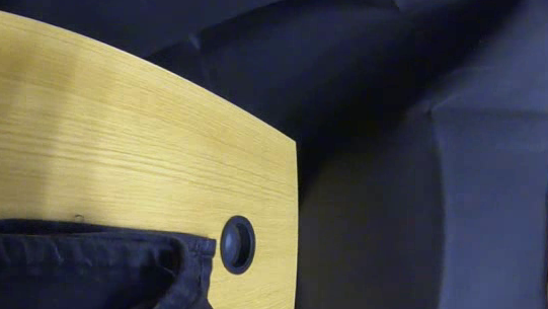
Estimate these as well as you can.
Where along the depth axis is the point at (367, 148), counting from the camera? Measure in inches. Round it. Reply in plain English. -> The depth of the point at (367, 148) is 13 inches.
distance from the point at (330, 45) to the point at (450, 205)? Measure in inches. Round it. Reply in plain English. -> The Euclidean distance from the point at (330, 45) to the point at (450, 205) measures 8 inches.
What's the distance from my viewpoint to the point at (160, 39)? Measure in inches. Round it. Reply in plain English. -> From where the picture was taken, the point at (160, 39) is about 16 inches away.
What's the distance from my viewpoint to the point at (450, 205)? Measure in inches. Round it. Reply in plain English. -> Relative to the camera, the point at (450, 205) sits at a depth of 10 inches.
Is the point at (330, 45) or the point at (457, 167) the nearer one? Reply in plain English. -> Of the point at (330, 45) and the point at (457, 167), the one in front from the camera's view is the point at (457, 167).
How much is the distance from the point at (457, 167) to the point at (367, 148)? Measure in inches. Round it. Reply in plain English. -> The straight-line distance between the point at (457, 167) and the point at (367, 148) is 4 inches.
